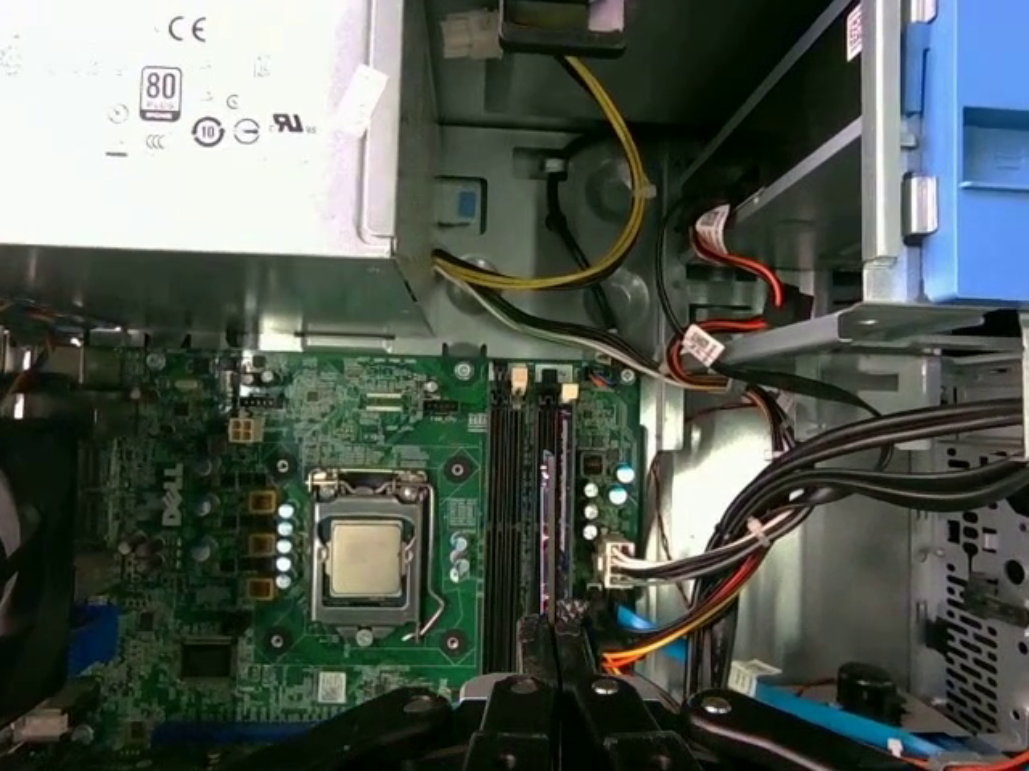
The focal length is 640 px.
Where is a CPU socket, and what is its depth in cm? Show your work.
Pixel: (373, 514)
Endpoints: (371, 471), (371, 628)
Span in pixels = 628 − 471 = 157 px
Physical span ≈ 6.7 cm
Distance = focal length × physical span / span in pixels = 640 × 6.7 / 157 = 27.3 cm
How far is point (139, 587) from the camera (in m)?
0.269
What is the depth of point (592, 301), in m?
0.295
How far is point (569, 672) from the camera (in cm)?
12.1
